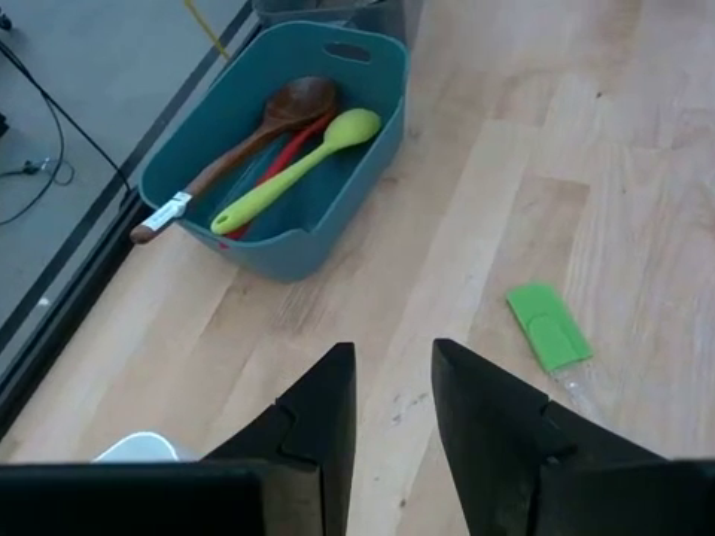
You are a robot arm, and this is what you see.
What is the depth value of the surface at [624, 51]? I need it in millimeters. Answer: ~419 millimeters
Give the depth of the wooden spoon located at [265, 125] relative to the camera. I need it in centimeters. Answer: ~39.5 centimeters
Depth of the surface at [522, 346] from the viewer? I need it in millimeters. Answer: ~315 millimeters
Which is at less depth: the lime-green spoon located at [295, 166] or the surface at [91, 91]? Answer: the lime-green spoon located at [295, 166]
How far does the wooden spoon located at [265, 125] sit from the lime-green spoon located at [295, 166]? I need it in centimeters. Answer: ~6.2 centimeters
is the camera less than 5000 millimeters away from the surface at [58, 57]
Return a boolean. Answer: true
